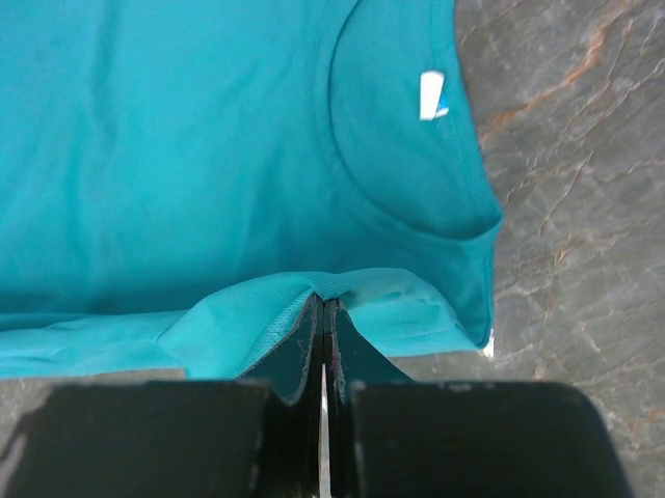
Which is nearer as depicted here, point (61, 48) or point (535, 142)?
point (535, 142)

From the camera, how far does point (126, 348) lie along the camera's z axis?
28.4cm

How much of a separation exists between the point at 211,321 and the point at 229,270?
0.075 metres

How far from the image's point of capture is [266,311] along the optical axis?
0.187m

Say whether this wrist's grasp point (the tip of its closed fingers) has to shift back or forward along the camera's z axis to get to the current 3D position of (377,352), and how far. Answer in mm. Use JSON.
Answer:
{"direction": "back", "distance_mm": 55}

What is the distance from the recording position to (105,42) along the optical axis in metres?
0.269

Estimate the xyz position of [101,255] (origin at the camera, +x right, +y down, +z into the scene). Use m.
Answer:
(-0.167, 0.004, 0.294)

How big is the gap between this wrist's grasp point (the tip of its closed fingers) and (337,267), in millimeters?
117

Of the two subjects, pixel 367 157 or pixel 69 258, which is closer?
pixel 367 157

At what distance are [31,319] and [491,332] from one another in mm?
335

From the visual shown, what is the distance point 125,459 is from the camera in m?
0.030

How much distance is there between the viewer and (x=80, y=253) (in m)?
0.297

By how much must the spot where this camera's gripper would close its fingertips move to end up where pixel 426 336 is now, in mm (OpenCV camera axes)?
(57, 29, 83)

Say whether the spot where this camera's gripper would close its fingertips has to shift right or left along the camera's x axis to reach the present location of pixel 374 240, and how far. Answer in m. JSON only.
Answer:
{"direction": "right", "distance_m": 0.030}

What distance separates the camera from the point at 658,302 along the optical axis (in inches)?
9.41

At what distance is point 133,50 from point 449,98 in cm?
20.7

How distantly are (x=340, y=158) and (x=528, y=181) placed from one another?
4.47 inches

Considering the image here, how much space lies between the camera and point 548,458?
0.099 ft

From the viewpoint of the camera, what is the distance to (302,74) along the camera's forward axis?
0.249 m

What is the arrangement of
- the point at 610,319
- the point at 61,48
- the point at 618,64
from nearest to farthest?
the point at 618,64
the point at 610,319
the point at 61,48

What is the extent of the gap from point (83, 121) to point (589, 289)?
351 mm

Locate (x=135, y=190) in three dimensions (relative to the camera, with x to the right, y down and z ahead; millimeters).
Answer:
(-136, -42, 281)

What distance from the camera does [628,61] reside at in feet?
0.727

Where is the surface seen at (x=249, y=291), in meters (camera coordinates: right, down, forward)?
(-0.038, 0.019, 0.192)

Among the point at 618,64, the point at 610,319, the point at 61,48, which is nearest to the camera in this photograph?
the point at 618,64

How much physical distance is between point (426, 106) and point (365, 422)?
0.236 m

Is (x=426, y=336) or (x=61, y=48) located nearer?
(x=426, y=336)
